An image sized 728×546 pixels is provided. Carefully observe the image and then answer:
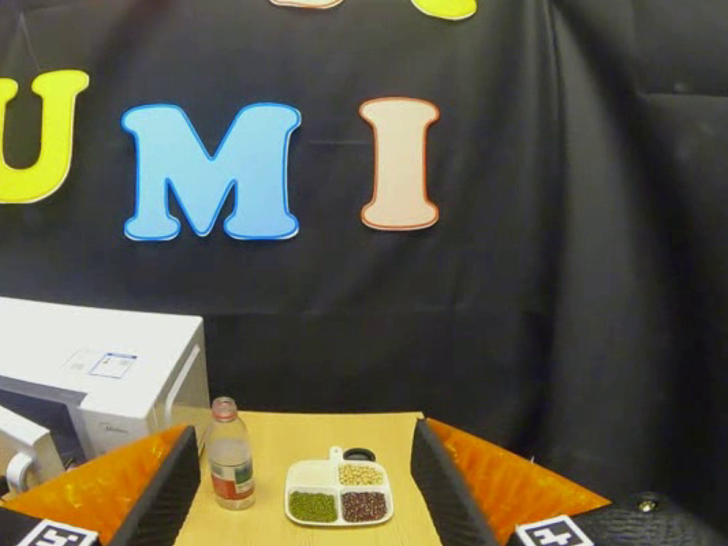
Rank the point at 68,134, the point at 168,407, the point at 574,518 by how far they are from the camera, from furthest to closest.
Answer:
the point at 68,134 → the point at 168,407 → the point at 574,518

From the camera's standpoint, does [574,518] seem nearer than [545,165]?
Yes

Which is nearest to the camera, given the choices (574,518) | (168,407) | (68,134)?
(574,518)

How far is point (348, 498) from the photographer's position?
57.0 cm

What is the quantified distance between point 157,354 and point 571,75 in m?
0.92

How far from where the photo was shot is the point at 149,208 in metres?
0.76

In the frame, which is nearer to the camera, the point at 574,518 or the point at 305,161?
the point at 574,518

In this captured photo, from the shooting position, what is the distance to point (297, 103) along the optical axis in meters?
0.77

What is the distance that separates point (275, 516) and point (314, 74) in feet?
2.82

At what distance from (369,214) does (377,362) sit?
337mm

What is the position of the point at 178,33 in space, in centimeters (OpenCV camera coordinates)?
(-35.1, -53.8, 68.5)

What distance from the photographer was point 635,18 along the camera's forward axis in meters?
0.56

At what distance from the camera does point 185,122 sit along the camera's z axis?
29.03 inches

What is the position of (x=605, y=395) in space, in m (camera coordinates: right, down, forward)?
(0.468, 0.265, 0.718)

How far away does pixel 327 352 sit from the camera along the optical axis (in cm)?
86.6

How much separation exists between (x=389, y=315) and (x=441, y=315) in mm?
107

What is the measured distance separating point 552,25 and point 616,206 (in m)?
0.47

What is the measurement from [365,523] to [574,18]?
1.08m

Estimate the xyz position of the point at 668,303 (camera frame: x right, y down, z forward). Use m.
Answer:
(0.534, 0.067, 0.628)

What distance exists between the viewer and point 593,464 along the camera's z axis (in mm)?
733

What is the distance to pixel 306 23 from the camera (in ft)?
2.39

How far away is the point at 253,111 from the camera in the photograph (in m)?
0.76

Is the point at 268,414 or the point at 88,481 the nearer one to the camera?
the point at 88,481
